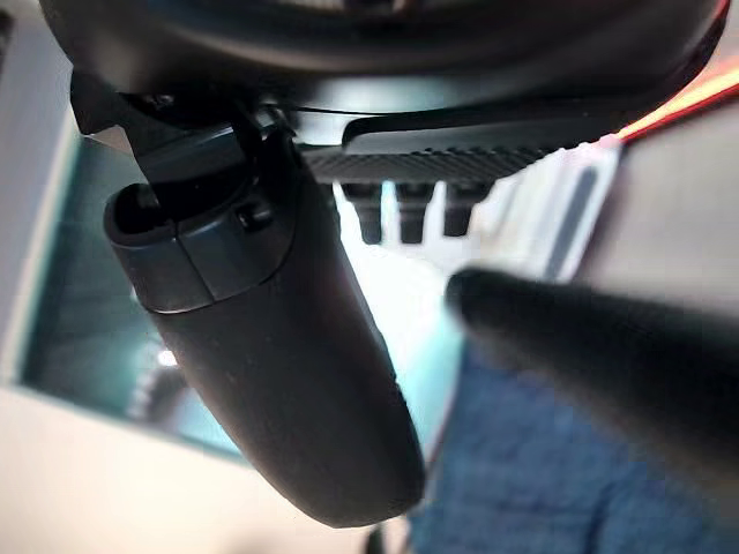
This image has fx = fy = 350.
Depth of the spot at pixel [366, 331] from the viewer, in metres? 0.077
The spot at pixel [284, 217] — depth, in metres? 0.062
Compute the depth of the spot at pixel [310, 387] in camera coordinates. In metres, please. 0.073
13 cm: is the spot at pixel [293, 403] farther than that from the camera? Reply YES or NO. NO
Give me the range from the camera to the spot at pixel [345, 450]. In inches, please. 3.2
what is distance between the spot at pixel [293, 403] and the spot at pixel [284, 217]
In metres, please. 0.039
